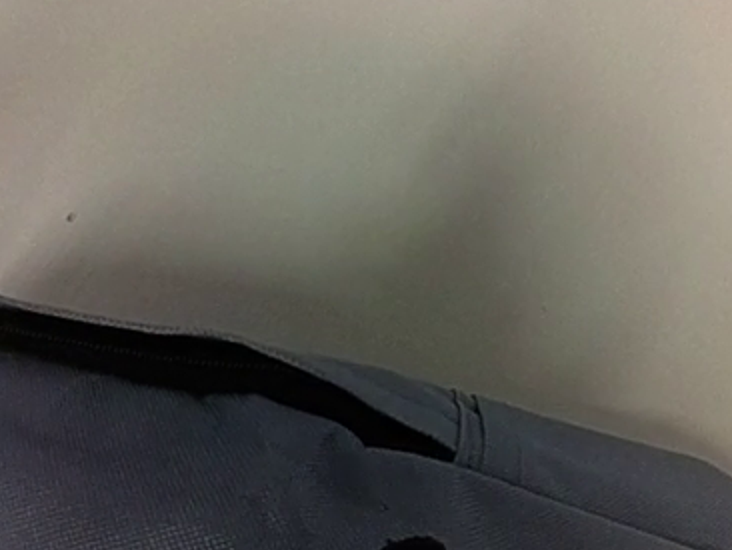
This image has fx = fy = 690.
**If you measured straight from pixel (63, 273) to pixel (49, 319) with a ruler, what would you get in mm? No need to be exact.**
About 126 millimetres, straight-line.

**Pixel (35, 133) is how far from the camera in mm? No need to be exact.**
Maybe 293 millimetres.

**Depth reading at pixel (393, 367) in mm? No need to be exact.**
About 258 millimetres from the camera.

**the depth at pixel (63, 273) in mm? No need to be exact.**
Roughly 273 millimetres from the viewpoint.

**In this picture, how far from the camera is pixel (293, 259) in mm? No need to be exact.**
Close to 271 millimetres.

